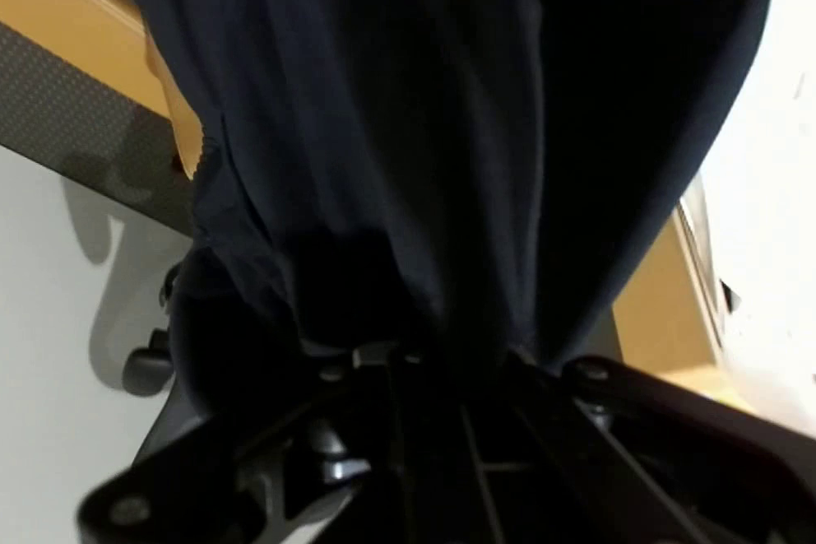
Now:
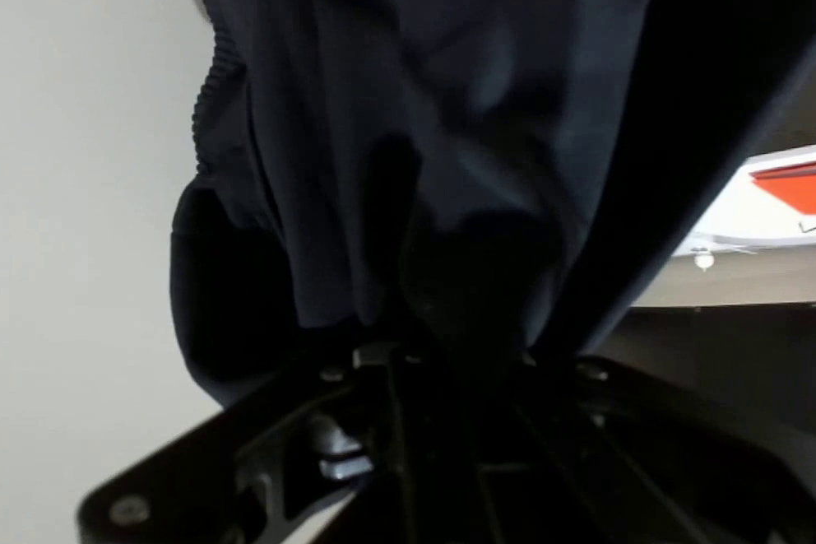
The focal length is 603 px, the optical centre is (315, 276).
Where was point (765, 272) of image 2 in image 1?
hidden
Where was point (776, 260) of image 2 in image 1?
hidden
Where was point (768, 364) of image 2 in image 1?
out of view
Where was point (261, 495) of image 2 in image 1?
on the gripper
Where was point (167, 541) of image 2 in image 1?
on the gripper
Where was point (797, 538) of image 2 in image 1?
on the gripper
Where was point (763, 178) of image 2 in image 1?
hidden
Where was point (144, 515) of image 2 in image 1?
on the gripper
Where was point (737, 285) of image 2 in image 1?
hidden
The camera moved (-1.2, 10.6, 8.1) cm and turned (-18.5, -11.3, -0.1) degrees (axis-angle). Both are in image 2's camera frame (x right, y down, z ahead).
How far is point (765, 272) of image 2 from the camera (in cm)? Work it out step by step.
In image 1: hidden, so can't triangulate
Depth ≈ 178.4 cm
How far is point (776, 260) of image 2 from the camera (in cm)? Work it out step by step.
In image 1: hidden, so can't triangulate
Depth ≈ 177.3 cm
